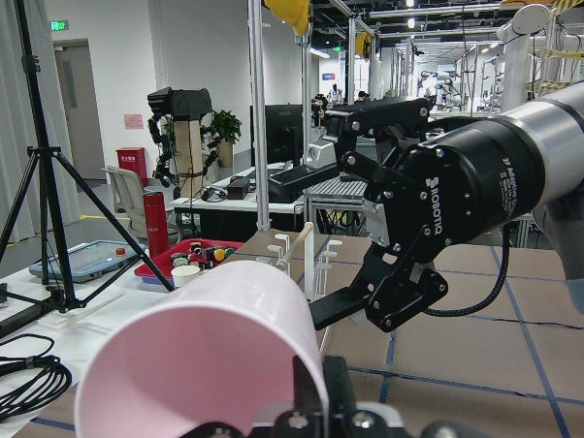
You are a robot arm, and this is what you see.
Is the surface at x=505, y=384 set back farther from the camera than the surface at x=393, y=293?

yes

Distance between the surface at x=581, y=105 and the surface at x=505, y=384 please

52.6 centimetres

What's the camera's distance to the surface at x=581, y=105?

32.3 centimetres

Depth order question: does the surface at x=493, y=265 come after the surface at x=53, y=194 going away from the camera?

yes

